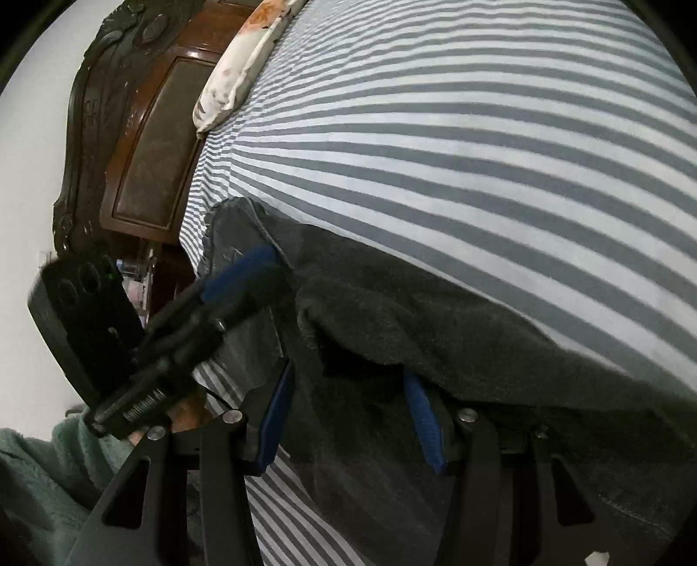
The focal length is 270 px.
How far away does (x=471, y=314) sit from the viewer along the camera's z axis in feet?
0.323

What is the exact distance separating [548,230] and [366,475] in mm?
151

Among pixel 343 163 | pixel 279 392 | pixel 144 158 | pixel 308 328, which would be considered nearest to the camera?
pixel 279 392

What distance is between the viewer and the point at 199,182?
1.984 ft

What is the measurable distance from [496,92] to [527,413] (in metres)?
0.146

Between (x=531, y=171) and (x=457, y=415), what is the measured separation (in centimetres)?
10.0

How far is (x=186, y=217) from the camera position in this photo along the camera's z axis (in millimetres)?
695

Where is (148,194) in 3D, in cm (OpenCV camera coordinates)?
(-71.3, -35.9, 72.0)

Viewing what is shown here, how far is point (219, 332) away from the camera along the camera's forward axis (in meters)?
0.122

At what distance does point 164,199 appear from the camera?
75.6cm

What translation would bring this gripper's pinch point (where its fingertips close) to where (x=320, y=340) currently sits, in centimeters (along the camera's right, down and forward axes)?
(-1.4, -1.5, -0.3)

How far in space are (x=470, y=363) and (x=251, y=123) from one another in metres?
0.437

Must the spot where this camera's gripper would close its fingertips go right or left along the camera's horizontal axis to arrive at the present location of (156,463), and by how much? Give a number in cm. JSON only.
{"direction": "left", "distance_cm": 5.6}

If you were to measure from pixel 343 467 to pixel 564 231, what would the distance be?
0.538 ft

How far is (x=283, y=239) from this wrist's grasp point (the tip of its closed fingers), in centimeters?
11.1

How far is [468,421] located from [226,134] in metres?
0.618

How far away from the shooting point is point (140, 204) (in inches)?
28.23

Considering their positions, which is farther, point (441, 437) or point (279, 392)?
point (279, 392)

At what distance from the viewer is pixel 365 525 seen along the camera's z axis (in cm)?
12.2

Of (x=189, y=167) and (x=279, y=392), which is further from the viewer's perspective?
(x=189, y=167)

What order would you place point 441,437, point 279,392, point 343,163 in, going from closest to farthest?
point 441,437, point 279,392, point 343,163

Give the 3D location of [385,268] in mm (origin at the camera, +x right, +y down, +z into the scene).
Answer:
(20, -13, 136)

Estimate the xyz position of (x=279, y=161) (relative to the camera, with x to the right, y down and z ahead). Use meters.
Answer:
(-0.067, -0.132, 0.237)

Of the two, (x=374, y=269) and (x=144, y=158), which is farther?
(x=144, y=158)

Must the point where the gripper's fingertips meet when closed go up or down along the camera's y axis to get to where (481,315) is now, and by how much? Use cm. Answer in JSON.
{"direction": "up", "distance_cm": 2.8}

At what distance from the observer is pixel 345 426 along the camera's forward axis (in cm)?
14.0

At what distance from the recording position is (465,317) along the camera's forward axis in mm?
100
